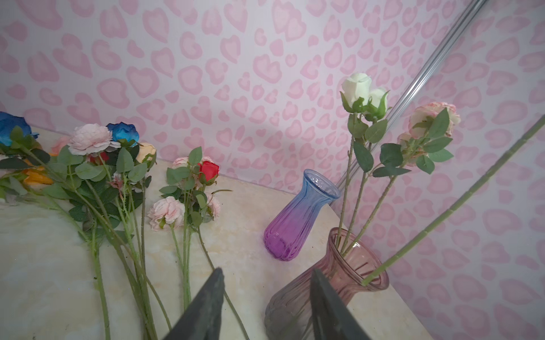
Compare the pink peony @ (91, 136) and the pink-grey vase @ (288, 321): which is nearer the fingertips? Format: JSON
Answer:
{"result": "pink-grey vase"}
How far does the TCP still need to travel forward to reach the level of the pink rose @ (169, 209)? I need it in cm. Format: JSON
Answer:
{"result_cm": 26}
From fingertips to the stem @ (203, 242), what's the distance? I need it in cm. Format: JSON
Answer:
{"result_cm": 38}
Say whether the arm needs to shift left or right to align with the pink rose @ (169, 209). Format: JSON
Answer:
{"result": "left"}
